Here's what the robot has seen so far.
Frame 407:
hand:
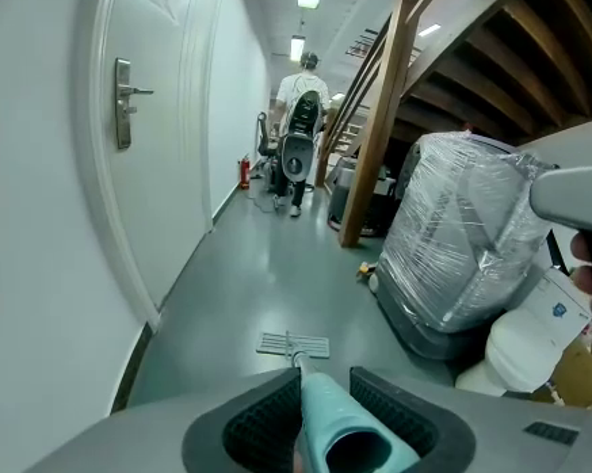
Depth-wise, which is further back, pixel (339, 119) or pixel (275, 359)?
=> pixel (339, 119)
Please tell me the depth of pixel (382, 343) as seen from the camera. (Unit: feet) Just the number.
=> 3.7
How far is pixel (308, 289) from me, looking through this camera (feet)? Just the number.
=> 5.0
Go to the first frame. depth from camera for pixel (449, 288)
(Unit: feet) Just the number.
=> 2.8
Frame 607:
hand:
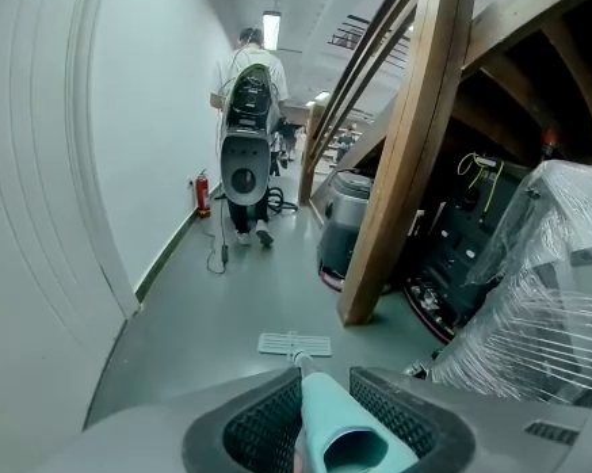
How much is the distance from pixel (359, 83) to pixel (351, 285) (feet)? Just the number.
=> 5.0
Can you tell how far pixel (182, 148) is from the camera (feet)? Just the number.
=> 6.4
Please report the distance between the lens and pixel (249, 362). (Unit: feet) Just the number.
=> 3.2
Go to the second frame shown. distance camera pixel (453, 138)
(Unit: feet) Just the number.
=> 3.5
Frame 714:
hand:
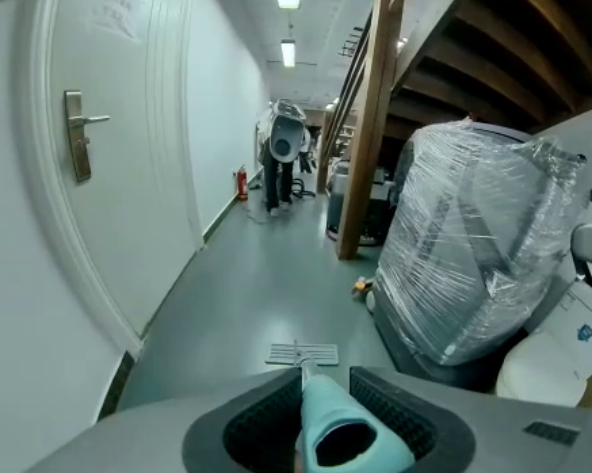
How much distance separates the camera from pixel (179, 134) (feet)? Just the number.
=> 5.0
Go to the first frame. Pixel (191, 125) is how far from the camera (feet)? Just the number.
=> 4.8
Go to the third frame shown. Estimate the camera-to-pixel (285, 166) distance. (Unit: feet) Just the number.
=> 8.8
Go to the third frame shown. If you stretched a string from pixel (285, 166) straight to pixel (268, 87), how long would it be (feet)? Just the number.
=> 11.7
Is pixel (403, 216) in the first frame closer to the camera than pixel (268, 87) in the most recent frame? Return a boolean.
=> true
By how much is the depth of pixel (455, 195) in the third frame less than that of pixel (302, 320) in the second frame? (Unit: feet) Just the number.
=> 2.0
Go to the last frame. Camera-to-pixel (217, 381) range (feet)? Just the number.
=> 2.9
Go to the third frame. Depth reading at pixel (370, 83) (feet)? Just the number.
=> 4.2
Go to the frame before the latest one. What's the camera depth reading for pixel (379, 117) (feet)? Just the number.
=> 4.2
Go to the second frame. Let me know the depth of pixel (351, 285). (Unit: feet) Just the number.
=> 3.7
